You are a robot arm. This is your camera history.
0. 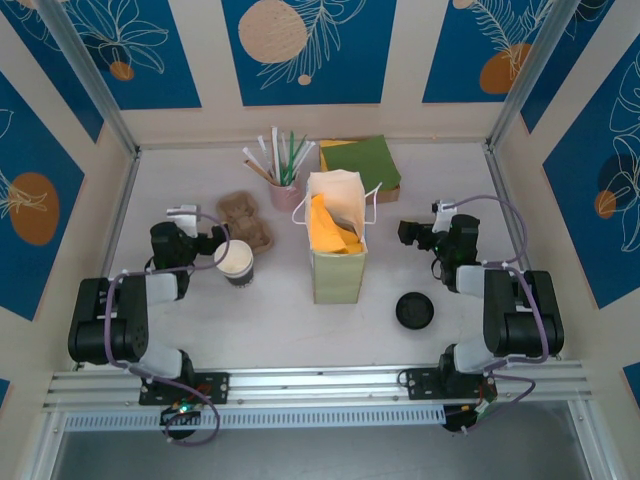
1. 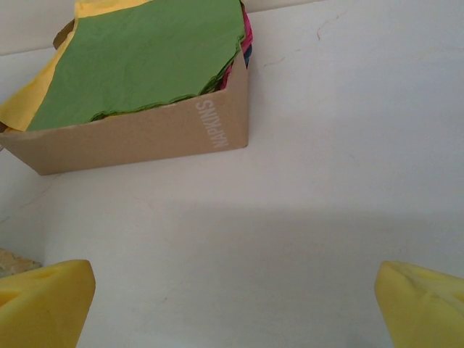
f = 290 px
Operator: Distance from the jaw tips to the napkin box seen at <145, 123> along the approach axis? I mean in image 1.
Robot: Approximately 13.7 cm
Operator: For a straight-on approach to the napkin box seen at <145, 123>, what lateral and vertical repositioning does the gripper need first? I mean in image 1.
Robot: Left 6.6 cm; up 1.0 cm
